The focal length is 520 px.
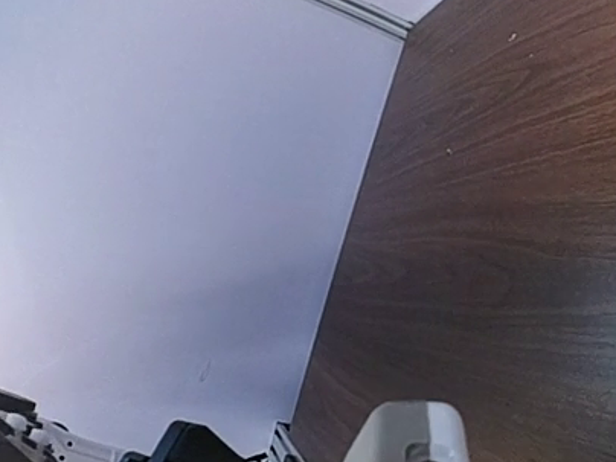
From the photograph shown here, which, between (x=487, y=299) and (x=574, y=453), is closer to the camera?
(x=574, y=453)

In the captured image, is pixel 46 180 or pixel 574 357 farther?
pixel 46 180

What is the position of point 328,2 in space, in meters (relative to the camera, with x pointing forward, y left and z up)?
(0.873, -0.028, 0.411)

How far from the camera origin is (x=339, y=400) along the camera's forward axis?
606 millimetres

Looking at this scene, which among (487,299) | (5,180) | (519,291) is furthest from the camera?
(5,180)

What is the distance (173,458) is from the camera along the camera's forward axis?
0.173m

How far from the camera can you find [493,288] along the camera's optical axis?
383 mm

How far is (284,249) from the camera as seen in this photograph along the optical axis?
2.727 feet

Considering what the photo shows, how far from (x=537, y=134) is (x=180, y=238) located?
568mm

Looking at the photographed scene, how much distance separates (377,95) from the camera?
0.891 metres

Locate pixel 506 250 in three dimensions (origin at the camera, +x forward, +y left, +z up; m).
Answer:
(0.382, -0.154, -0.016)

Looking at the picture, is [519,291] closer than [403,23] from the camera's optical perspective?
Yes

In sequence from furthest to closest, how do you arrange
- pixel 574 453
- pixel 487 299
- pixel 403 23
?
pixel 403 23, pixel 487 299, pixel 574 453

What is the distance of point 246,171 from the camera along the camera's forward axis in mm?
826

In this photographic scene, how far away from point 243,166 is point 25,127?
0.370 m

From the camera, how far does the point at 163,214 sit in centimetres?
79.1

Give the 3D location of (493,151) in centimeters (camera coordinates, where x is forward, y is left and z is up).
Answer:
(44.9, -16.8, 7.3)

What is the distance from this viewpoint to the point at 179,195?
80.0 centimetres

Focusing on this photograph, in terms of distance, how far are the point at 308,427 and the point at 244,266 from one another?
0.272 meters

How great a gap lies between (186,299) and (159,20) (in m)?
0.462

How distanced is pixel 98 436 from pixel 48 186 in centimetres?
39.7

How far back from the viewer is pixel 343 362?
63.4 cm

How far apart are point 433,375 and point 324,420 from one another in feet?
0.850
